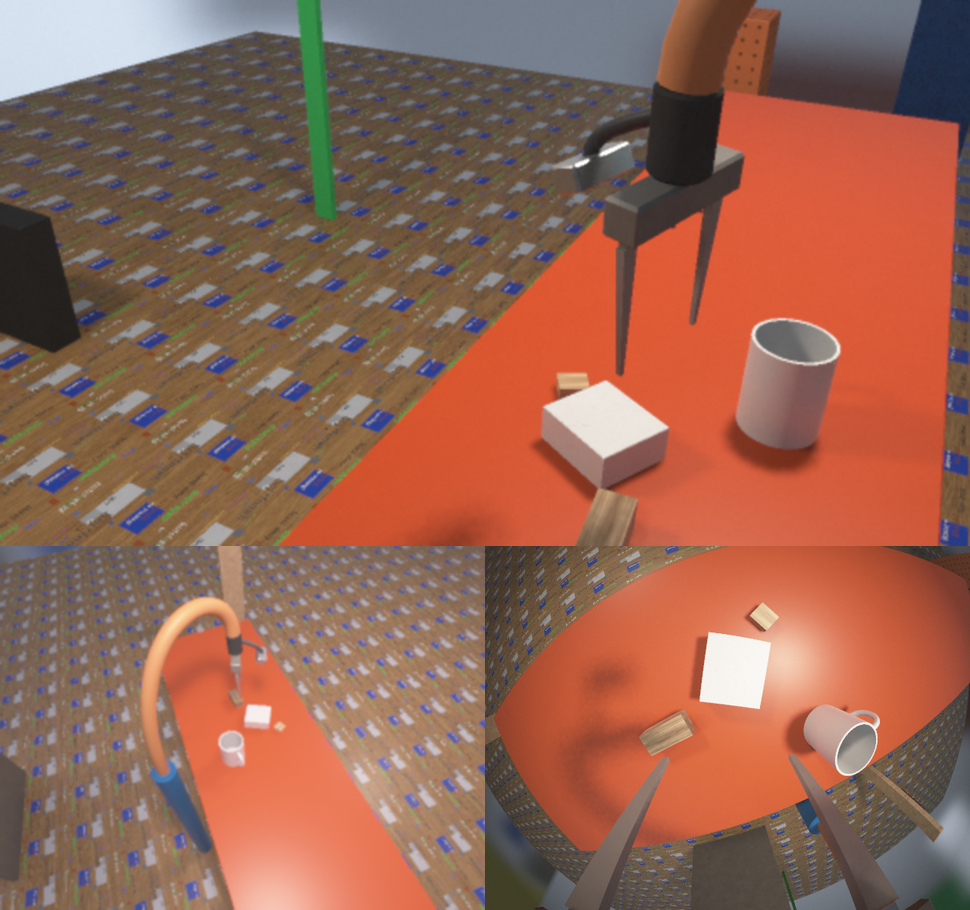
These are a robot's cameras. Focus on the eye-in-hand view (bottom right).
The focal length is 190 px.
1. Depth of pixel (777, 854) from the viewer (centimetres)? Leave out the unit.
184.6
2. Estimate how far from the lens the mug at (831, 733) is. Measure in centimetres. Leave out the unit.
23.4
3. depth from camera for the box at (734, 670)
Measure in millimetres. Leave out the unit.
236
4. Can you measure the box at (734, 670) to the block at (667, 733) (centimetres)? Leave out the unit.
12.6
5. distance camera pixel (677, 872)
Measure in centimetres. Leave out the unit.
185.4
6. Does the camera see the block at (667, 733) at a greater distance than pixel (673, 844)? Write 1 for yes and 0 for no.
0
